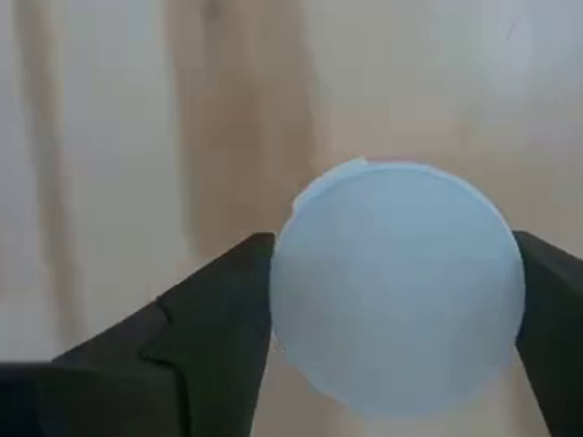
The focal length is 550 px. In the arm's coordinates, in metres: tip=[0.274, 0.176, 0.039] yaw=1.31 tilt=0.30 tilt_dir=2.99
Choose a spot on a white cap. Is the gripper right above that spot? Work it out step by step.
White cap: pixel (397, 266)
Spot straight below the gripper: (388, 251)
Offset right in the image ≈ 0.000 m
Offset up in the image ≈ 0.001 m
Image right, in the arm's axes = (cos(yaw), sin(yaw)) = (cos(1.31), sin(1.31)) = (0.258, 0.966)
Image up, in the arm's axes = (-sin(yaw), cos(yaw)) = (-0.966, 0.258)
Move = offset right * image right + offset up * image up = 0.000 * (0.258, 0.966) + 0.001 * (-0.966, 0.258) = (-0.001, 0.000) m
Target = tip + move = (0.274, 0.176) + (-0.001, 0.000) = (0.273, 0.176) m
Distance to move = sqrt((-0.001)^2 + 0.000^2) = 0.001 m
Lined up (within 0.02 m)? 0.001 < 0.02, so yes
